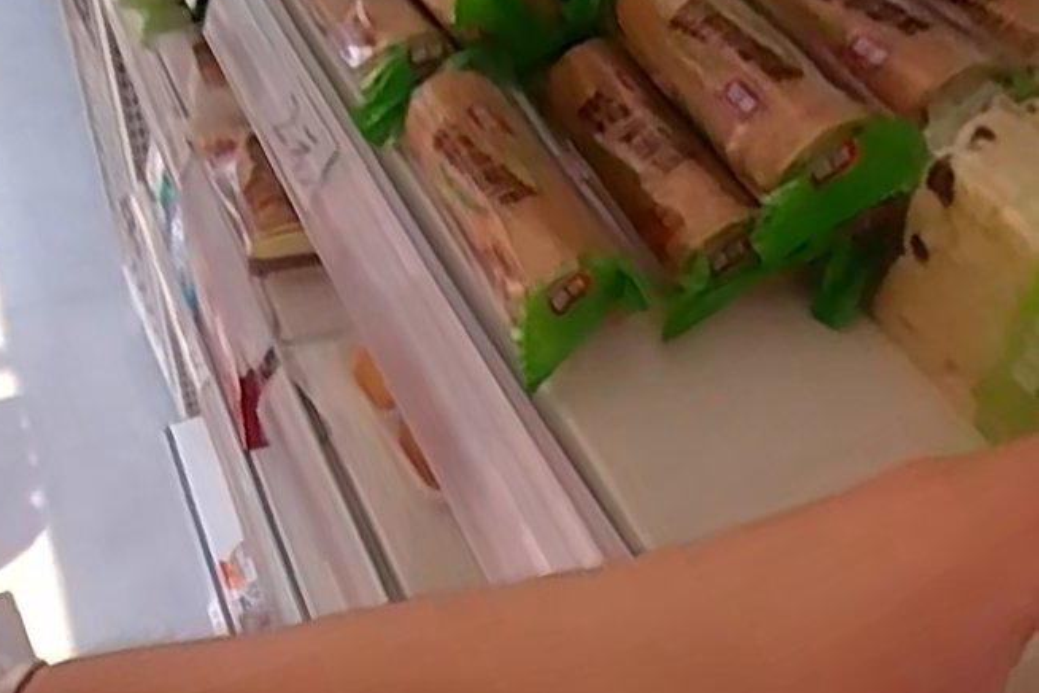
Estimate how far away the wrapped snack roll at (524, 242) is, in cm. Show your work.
Edge pixels: (411, 95), (591, 336)
Physical span ≈ 9.9 cm
Span in pixels = sqrt((591 - 411)^2 + (336 - 95)^2) = 301 px
Focal length ≈ 1170 px
Distance from the camera = focal length * physical span / span in pixels = 1170 * 9.9 / 301 = 38.5 cm
